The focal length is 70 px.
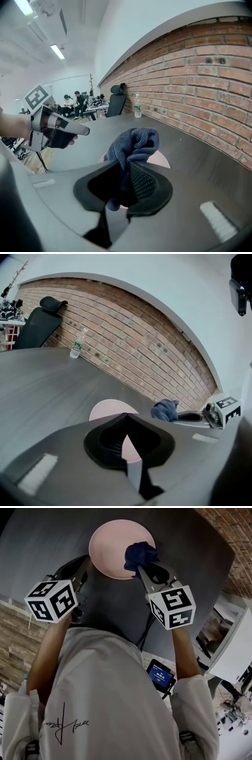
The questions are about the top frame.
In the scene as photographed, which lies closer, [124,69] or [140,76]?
[140,76]

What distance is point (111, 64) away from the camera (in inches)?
37.92

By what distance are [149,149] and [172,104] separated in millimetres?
519

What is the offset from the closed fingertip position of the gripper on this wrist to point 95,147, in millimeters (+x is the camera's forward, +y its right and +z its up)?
(272, -156, -72)

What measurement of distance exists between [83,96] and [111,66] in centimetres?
293.8

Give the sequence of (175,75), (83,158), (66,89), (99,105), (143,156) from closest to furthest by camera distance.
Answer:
(143,156) < (83,158) < (175,75) < (99,105) < (66,89)

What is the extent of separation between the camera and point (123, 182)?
10.1cm

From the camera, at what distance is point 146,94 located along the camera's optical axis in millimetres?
691

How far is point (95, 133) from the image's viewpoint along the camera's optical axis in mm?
516

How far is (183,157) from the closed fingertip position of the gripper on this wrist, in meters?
0.326

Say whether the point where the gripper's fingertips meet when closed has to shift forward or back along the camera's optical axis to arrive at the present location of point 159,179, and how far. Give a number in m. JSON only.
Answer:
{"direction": "back", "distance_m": 0.054}

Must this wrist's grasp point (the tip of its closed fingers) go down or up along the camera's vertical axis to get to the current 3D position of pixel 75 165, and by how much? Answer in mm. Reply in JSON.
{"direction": "down", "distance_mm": 131}

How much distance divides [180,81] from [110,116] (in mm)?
1020

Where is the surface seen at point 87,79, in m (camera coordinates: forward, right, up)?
(3.157, -1.965, 2.406)

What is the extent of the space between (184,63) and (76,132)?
0.637 meters

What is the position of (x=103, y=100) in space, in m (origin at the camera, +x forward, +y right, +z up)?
(1.593, -0.522, 0.576)

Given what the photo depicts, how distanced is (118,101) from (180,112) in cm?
84.3

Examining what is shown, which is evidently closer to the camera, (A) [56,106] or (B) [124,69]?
(A) [56,106]

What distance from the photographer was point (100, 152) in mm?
348

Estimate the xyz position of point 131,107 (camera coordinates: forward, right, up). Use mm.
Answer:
(1048, 75, 267)

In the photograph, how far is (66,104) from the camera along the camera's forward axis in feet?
9.739

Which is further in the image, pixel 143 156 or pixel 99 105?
pixel 99 105

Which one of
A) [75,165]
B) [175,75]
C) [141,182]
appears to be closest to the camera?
[141,182]

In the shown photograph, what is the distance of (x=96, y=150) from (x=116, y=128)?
244mm

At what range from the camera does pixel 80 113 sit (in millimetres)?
3069

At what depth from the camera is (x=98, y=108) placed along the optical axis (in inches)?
54.12

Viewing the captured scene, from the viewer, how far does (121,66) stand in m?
0.971
